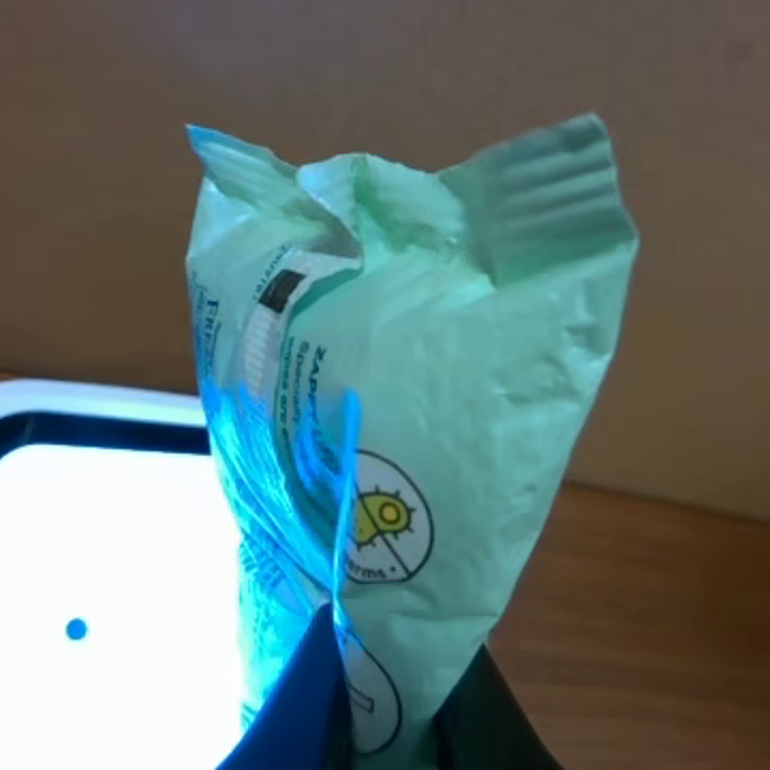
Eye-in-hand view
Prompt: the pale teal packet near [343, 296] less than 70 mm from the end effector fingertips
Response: yes

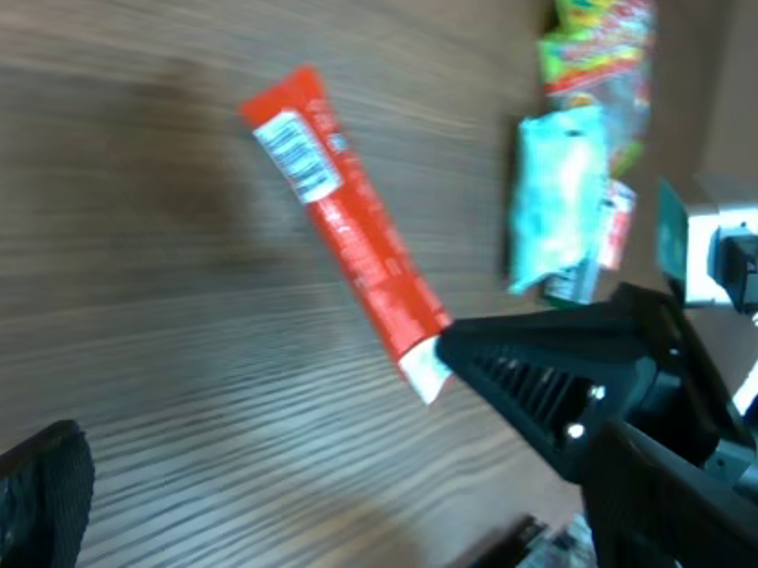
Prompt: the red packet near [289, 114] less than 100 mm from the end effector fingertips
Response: no

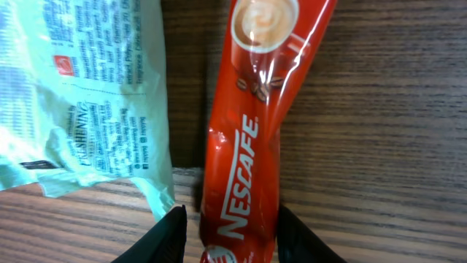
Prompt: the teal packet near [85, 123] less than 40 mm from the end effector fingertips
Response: no

